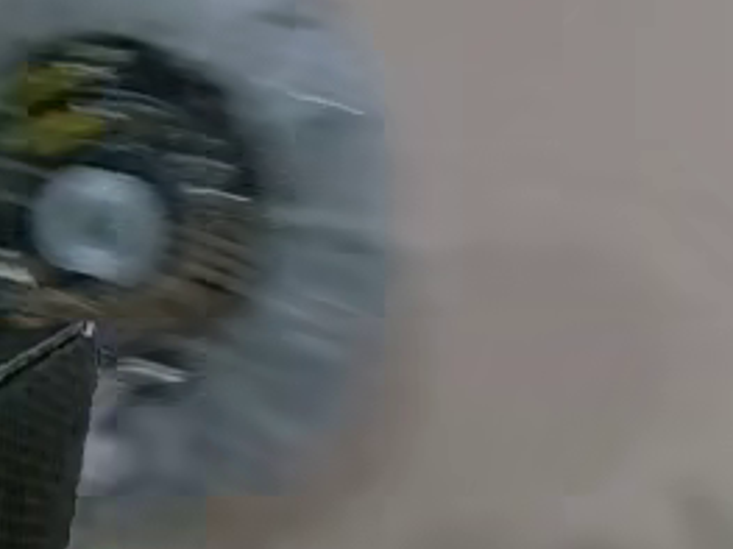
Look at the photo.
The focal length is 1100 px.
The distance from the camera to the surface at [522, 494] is 19.5 cm.
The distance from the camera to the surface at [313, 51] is 15.1 cm.
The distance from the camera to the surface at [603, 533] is 18.7 cm.
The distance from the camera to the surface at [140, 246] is 16.3 cm.
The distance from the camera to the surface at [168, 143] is 16.1 cm.
